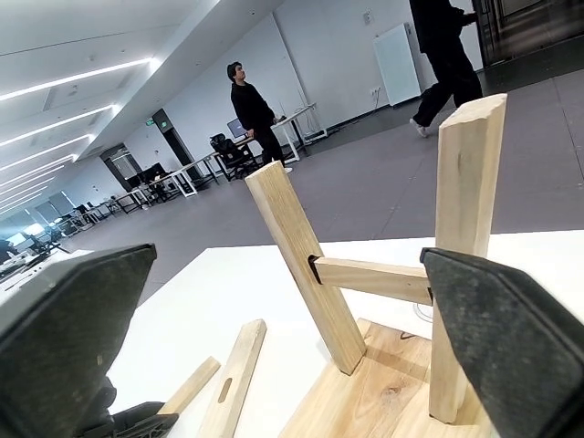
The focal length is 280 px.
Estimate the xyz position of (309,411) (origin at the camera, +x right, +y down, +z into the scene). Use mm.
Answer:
(17, 164, 258)

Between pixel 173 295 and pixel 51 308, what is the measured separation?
0.693m

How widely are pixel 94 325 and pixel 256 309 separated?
42.4 cm

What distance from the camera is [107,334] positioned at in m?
0.070

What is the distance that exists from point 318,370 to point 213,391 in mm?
150

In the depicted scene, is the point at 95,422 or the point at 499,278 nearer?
the point at 499,278

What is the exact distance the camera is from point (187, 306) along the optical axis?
60.1cm

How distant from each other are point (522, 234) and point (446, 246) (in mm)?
301

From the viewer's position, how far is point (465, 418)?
0.200m

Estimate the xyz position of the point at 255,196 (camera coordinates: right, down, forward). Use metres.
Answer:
(-0.031, -0.033, 0.239)

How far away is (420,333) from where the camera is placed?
0.979 ft

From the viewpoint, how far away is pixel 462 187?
122 millimetres

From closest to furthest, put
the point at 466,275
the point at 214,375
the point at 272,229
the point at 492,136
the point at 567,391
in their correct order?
the point at 567,391
the point at 466,275
the point at 492,136
the point at 272,229
the point at 214,375

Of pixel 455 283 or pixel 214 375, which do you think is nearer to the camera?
pixel 455 283

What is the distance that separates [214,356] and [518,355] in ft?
1.407

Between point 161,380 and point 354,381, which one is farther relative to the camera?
point 161,380

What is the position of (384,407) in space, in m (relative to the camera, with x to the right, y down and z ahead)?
(0.077, 0.143, 0.230)

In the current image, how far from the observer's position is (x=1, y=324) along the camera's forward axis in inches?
1.87

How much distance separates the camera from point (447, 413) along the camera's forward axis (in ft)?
0.640

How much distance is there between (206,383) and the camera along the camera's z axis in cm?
38.0

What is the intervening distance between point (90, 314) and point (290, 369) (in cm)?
31.2

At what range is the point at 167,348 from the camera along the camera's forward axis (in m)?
0.498

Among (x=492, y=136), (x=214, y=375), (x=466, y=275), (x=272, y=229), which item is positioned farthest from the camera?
(x=214, y=375)
